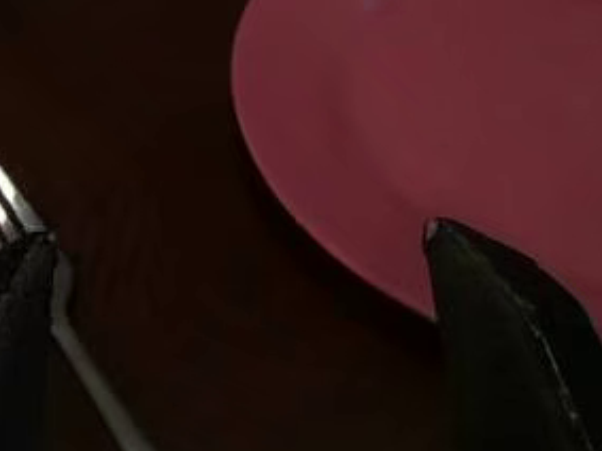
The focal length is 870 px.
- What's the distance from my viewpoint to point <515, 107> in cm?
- Around 25.1cm.
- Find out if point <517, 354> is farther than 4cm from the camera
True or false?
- True.
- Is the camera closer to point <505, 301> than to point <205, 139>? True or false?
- True.
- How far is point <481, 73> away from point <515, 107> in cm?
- Around 1.6cm.
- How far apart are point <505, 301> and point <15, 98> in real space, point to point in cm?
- Around 21.3cm.
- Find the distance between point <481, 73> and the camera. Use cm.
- Around 25.9cm.
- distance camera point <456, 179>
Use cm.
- Around 23.6cm.
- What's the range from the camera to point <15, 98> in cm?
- Around 26.6cm.
